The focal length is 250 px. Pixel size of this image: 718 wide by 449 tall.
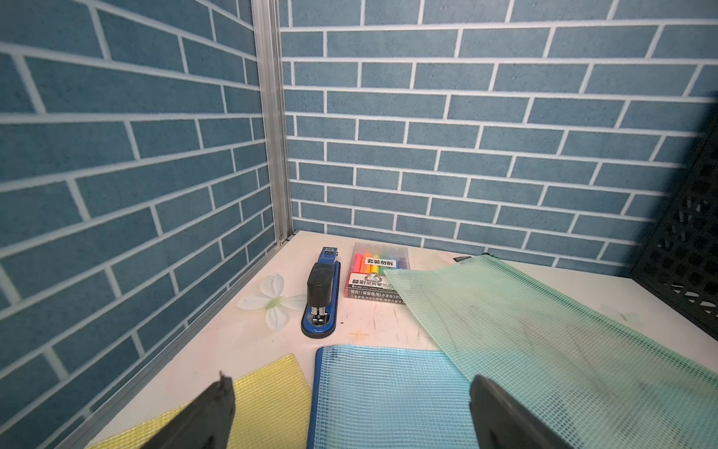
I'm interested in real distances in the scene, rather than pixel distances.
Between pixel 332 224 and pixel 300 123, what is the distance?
0.206 metres

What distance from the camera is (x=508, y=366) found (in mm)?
261

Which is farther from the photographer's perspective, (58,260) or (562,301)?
(562,301)

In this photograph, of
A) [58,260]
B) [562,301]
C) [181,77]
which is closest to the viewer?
[58,260]

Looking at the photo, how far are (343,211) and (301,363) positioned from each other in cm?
33.9

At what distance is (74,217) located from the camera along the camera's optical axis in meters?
0.222

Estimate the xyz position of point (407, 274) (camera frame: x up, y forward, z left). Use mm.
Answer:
(-51, 374, -82)

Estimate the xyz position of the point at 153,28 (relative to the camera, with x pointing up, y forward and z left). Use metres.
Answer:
(0.210, 0.268, 0.211)

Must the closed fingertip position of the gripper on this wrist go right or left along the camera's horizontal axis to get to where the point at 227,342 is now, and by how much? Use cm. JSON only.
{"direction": "left", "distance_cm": 14.0}

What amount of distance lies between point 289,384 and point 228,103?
382mm

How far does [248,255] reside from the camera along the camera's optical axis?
1.609ft

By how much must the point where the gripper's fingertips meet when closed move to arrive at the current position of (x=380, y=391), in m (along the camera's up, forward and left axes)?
(-0.082, 0.137, -0.027)

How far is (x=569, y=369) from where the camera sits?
0.862ft

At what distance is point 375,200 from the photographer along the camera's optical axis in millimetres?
522

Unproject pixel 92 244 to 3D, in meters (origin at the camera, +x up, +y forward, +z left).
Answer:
(-0.005, 0.238, 0.247)

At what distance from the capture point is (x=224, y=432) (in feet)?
0.277

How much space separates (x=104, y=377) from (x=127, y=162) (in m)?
0.214

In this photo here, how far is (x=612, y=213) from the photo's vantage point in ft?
1.406

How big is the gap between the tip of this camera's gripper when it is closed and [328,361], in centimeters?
17.7

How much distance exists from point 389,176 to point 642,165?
0.395m

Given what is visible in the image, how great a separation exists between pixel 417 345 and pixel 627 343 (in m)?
0.257

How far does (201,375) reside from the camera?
24.6 cm

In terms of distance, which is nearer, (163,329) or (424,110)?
(163,329)

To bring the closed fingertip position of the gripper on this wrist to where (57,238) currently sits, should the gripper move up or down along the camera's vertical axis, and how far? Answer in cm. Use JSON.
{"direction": "up", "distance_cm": 5.1}

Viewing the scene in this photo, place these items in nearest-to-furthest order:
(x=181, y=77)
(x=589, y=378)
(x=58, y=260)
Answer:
(x=58, y=260) → (x=589, y=378) → (x=181, y=77)

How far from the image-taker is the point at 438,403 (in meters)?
0.225

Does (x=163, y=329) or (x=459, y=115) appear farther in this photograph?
(x=459, y=115)
